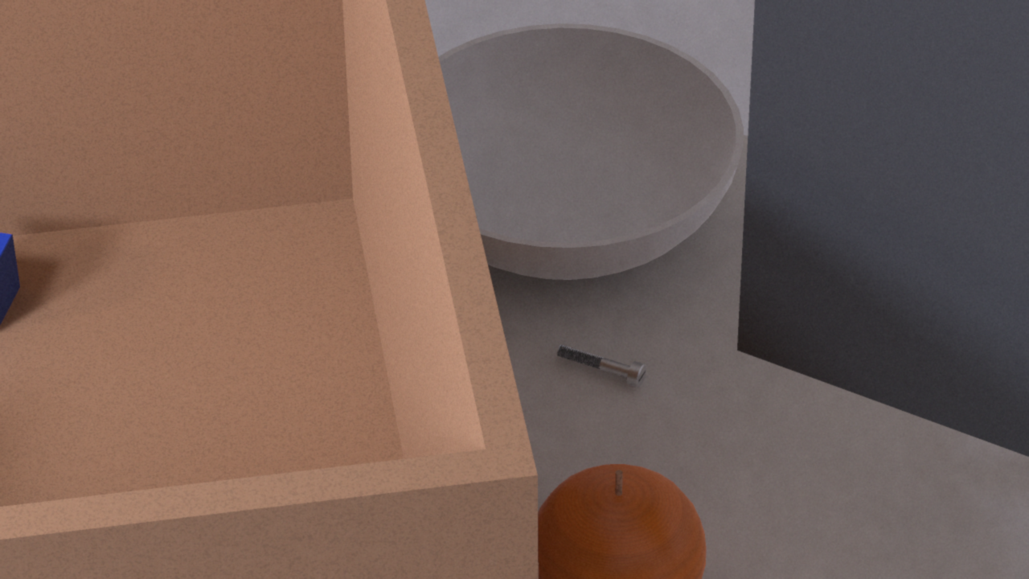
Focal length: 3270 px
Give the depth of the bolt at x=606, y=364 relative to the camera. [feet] 4.1 ft.
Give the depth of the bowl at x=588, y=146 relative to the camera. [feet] 4.5 ft.
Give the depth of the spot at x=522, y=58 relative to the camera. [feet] 4.5 ft.
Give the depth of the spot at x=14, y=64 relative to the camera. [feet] 4.2 ft.
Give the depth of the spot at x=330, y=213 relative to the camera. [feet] 4.4 ft.
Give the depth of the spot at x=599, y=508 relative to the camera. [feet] 3.7 ft.
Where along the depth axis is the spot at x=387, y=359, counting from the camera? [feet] 4.1 ft.
